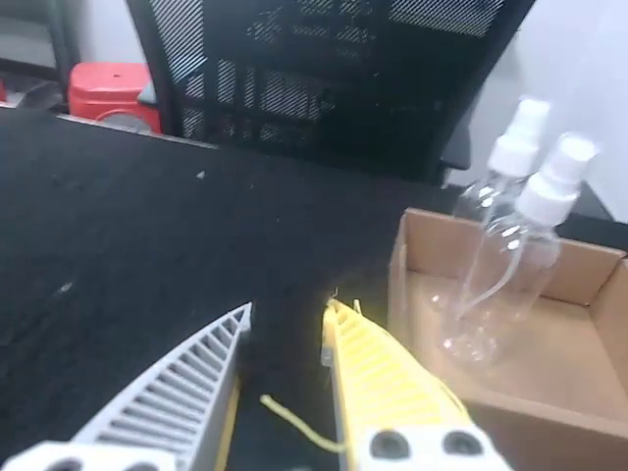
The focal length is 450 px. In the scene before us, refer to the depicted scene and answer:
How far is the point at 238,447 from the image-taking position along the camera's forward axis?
0.215m

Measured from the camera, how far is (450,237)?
1.002 feet

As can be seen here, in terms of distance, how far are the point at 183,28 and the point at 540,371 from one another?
509 mm

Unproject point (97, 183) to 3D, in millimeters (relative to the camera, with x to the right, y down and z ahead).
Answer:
(-165, -37, 362)

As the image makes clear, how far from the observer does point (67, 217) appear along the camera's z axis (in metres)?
0.326

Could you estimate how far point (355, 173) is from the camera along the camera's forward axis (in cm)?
44.0

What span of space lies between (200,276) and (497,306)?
0.188 meters

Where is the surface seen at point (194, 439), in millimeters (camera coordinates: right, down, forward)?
(-19, 37, 80)

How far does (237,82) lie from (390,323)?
1.358ft

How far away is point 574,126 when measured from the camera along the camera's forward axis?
1251 mm

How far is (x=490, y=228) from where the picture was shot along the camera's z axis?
255 millimetres

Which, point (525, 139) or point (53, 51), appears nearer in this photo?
point (525, 139)

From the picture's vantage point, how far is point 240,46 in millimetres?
549

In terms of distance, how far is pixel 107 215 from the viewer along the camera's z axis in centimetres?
33.3

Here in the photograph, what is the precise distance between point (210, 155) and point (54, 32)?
139.8cm

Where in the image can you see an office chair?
(324, 78)

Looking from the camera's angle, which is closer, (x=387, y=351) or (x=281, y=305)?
(x=387, y=351)

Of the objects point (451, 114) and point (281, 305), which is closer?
point (281, 305)
